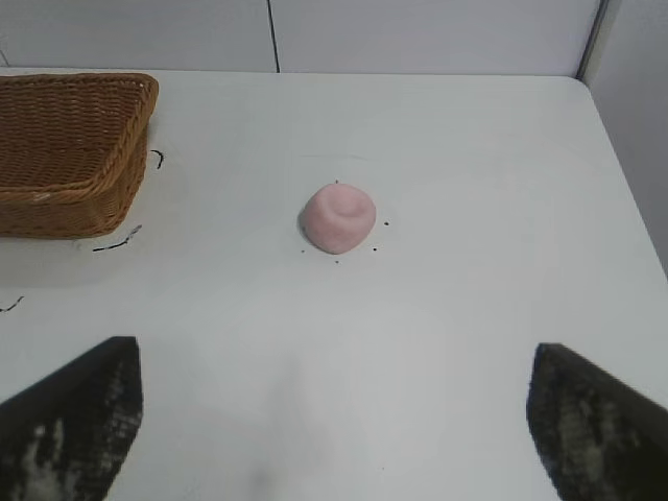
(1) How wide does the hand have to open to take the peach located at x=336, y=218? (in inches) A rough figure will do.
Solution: 3 in
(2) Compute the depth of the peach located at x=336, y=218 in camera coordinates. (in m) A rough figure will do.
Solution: 0.47 m
